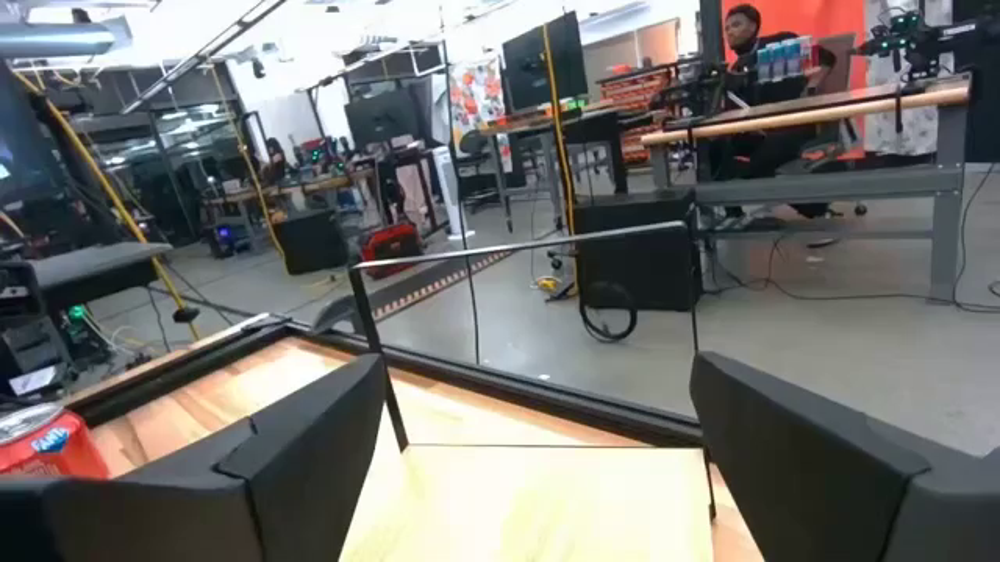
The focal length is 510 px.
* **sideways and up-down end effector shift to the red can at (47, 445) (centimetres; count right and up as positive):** [-31, -16]
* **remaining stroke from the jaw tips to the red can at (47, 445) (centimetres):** 18
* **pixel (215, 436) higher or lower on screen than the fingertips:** lower
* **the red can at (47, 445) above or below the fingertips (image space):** below
